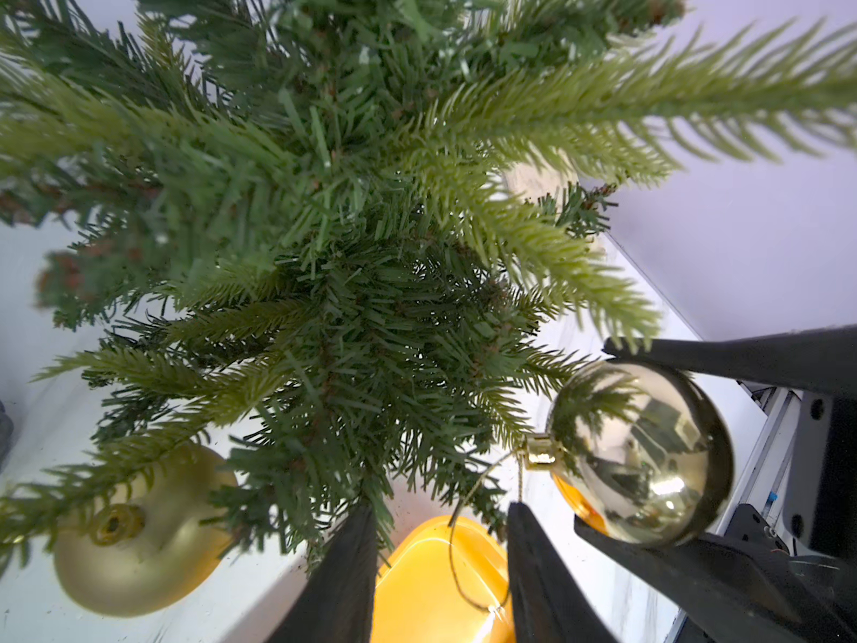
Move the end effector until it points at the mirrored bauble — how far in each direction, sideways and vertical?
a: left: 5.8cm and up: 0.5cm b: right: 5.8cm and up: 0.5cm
b
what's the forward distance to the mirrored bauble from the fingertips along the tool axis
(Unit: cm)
1.8cm
